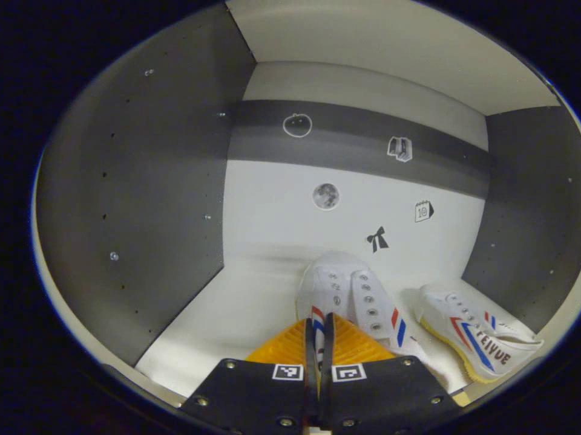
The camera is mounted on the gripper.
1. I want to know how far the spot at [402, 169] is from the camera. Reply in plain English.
The distance between the camera and the spot at [402, 169] comes out to 44.6 centimeters.
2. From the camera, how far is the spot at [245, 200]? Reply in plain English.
The depth of the spot at [245, 200] is 47.3 centimeters.
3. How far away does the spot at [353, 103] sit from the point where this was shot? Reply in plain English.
The distance between the camera and the spot at [353, 103] comes out to 40.0 centimeters.
